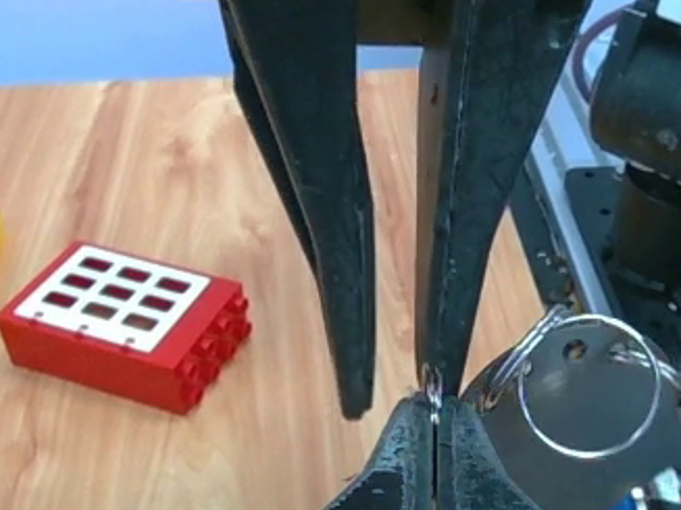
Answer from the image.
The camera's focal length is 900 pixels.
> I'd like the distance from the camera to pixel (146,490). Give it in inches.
15.4 inches or so.
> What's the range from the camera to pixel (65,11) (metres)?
Depth: 0.713 metres.
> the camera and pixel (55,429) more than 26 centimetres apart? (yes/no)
yes
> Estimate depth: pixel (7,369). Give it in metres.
I'd say 0.453 metres.
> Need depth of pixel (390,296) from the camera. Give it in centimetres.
I'd estimate 48.4 centimetres.
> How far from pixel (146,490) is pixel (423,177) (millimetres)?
~267 millimetres
